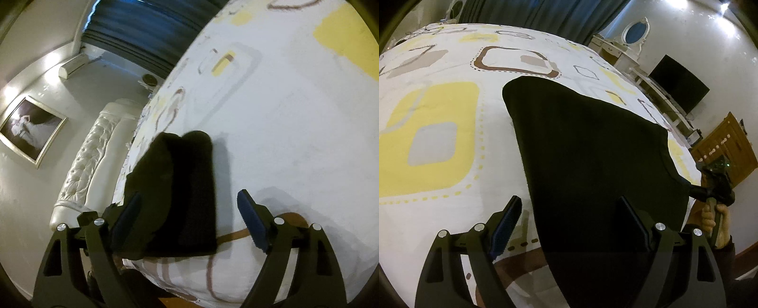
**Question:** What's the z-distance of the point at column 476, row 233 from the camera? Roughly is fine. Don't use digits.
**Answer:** six centimetres

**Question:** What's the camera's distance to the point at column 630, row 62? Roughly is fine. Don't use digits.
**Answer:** one hundred eighty-seven centimetres

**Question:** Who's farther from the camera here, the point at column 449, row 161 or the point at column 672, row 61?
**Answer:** the point at column 672, row 61

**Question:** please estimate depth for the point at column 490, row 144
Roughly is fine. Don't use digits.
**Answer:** fifteen centimetres

